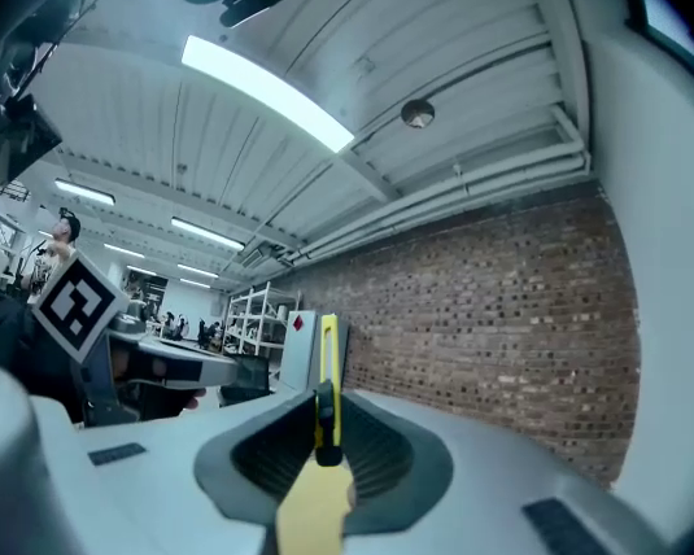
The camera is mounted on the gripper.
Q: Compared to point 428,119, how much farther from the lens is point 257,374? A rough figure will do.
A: 0.7 m
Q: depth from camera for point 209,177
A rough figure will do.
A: 1.9 m
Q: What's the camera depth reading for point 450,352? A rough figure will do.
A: 1.4 m
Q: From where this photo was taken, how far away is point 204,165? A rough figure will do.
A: 1.7 m
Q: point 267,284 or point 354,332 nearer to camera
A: Point 354,332
